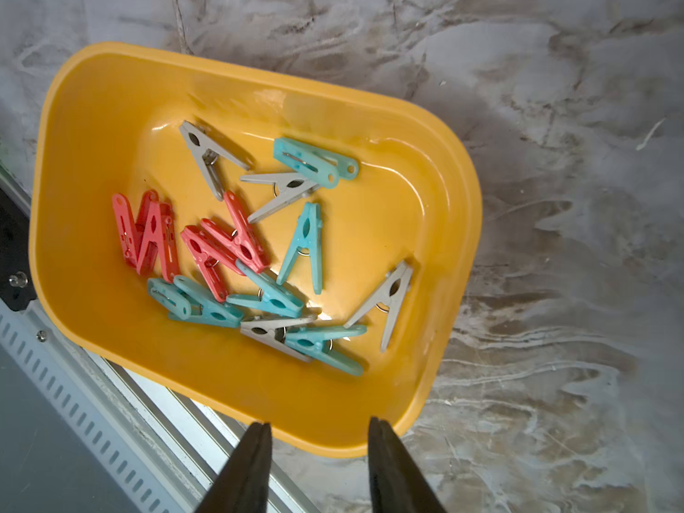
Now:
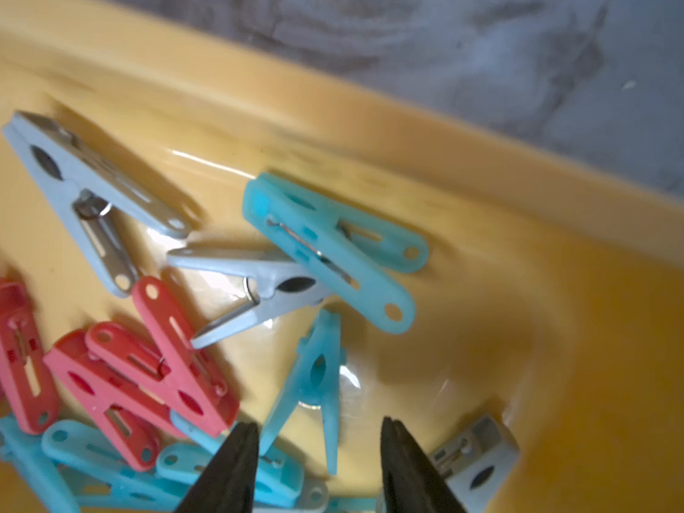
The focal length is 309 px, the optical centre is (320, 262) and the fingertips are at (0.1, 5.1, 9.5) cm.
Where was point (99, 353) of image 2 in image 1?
[206, 228]
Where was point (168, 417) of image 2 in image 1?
[235, 263]
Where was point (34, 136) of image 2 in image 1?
[190, 128]
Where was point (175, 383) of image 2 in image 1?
[239, 240]
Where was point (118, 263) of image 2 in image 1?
[217, 186]
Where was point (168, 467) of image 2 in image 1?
[232, 297]
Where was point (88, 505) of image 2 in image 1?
[190, 320]
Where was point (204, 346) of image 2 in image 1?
[253, 220]
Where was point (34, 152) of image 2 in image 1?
[189, 135]
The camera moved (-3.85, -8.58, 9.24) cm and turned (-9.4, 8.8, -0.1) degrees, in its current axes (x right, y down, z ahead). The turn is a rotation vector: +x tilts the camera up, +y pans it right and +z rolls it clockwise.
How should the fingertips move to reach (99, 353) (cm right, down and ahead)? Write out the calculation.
Match in image 1: (206, 228)
Lens distortion: small
Corrected for the turn = (206, 228) rotated by (9.4, -8.8, 0.1) degrees = (143, 170)
Shift in y = 170 - 353 = -183 px
Pixels from centre = 170 - 262 = -92 px
Depth = (focal length * move down - pixels from centre * move ahead) / shift = (309 * (-8.58) - (-92) * 9.24) / (-183) = (-2651.22 - (-850.08)) / (-183) = -1801.14 / (-183) = 9.8 cm
Right of the camera: about -7.1 cm
Down from the camera: about 2.7 cm
From the fingertips = (right, down, depth) - fingertips = (-7.1, 2.7, 9.8) - (0.1, 5.1, 9.5) = (-7.2, -2.4, 0.3) cm
If I closed now, would that point be between the fingertips? no
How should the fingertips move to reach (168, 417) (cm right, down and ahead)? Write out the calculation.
Match in image 1: (235, 263)
Lens distortion: small
Corrected for the turn = (235, 263) rotated by (9.4, -8.8, 0.1) degrees = (180, 210)
Shift in y = 210 - 417 = -207 px
Pixels from centre = 210 - 262 = -52 px
Depth = (focal length * move down - pixels from centre * move ahead) / shift = (309 * (-8.58) - (-52) * 9.24) / (-207) = (-2651.22 - (-480.48)) / (-207) = -2170.74 / (-207) = 10.5 cm
Right of the camera: about -5.2 cm
Down from the camera: about 4.9 cm
From the fingertips = (right, down, depth) - fingertips = (-5.2, 4.9, 10.5) - (0.1, 5.1, 9.5) = (-5.3, -0.2, 1.0) cm
If I closed now, would that point be between the fingertips? no
